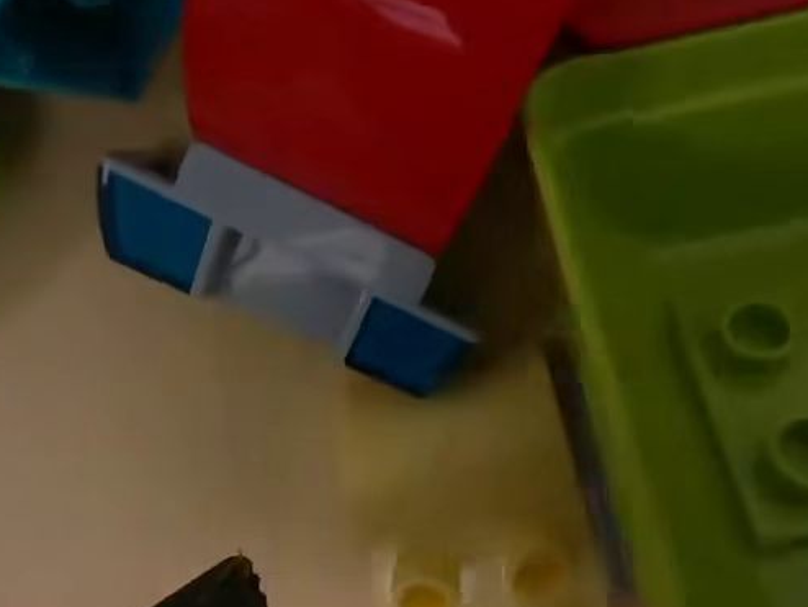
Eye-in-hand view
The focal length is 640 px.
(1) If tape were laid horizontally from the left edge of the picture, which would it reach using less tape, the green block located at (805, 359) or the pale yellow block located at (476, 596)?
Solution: the pale yellow block
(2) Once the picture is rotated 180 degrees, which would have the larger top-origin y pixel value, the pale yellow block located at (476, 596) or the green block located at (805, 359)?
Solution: the green block
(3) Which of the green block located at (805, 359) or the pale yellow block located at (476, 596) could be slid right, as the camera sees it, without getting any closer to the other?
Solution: the green block
